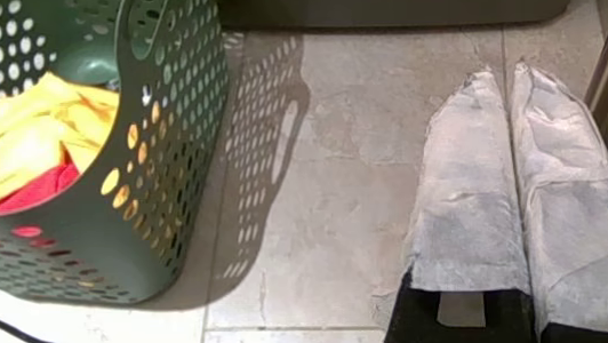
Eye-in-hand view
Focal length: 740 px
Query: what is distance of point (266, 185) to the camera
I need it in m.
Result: approx. 0.895 m
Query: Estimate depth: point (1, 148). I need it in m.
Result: approx. 0.708 m
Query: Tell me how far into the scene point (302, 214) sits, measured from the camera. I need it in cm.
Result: approx. 87.3 cm
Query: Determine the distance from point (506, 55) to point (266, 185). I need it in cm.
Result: approx. 34.9 cm
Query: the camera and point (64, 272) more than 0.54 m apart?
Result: yes
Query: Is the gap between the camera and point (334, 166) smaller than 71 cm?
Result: no
